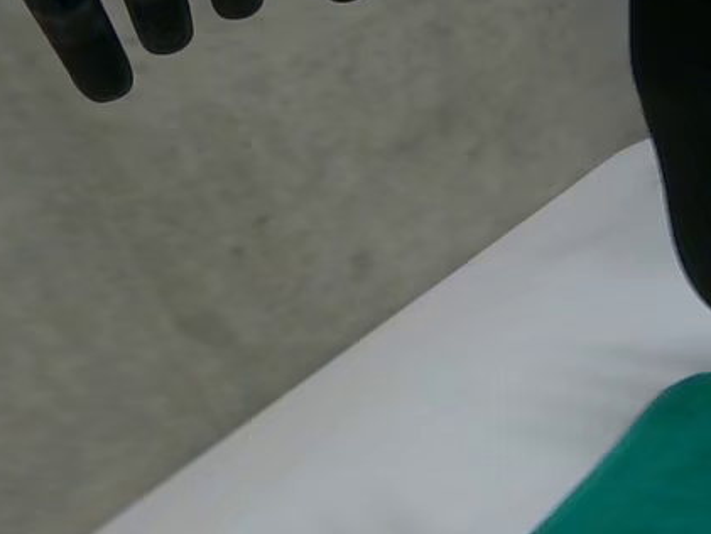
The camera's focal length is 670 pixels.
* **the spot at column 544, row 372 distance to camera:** 44.4 cm
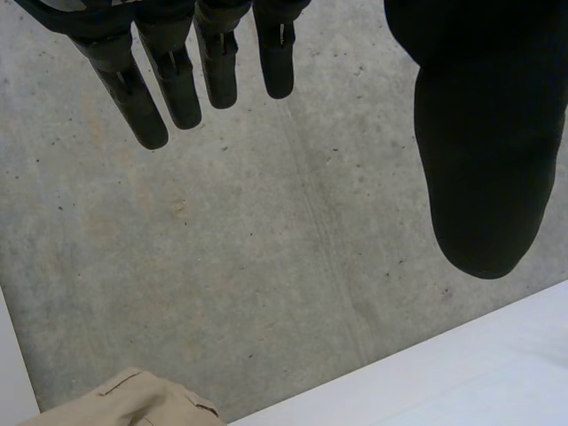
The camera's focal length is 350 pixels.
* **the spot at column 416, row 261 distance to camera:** 71.6 cm
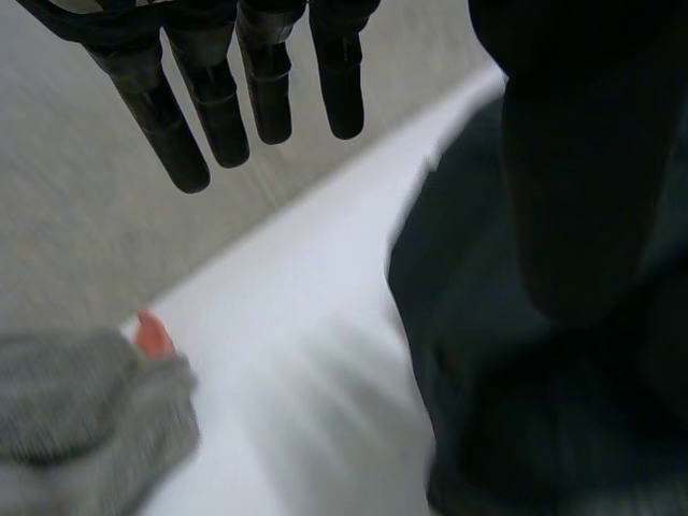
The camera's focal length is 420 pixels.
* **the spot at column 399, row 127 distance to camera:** 78.2 cm
